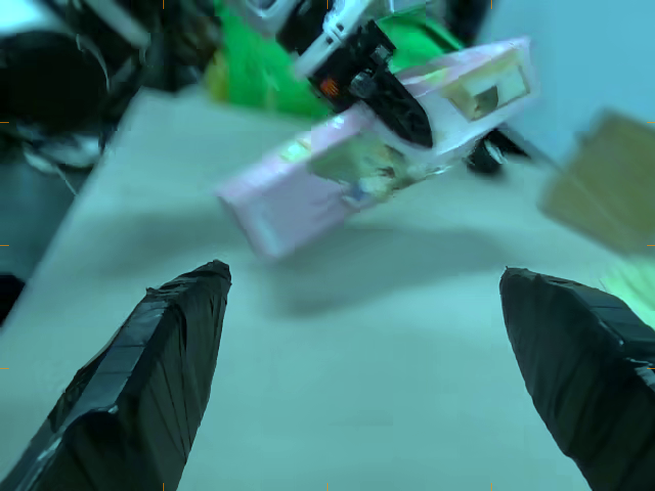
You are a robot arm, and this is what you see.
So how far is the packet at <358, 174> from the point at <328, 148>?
3.1cm
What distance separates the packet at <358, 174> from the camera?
29.6cm
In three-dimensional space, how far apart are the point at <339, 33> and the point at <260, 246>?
16.1cm
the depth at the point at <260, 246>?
28.3cm
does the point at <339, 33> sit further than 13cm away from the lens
yes
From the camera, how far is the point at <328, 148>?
27.9cm
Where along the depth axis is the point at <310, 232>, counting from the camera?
29.4cm
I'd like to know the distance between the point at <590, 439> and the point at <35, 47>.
30.4cm
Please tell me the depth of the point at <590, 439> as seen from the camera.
6.7cm
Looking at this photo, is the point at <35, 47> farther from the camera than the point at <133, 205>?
no
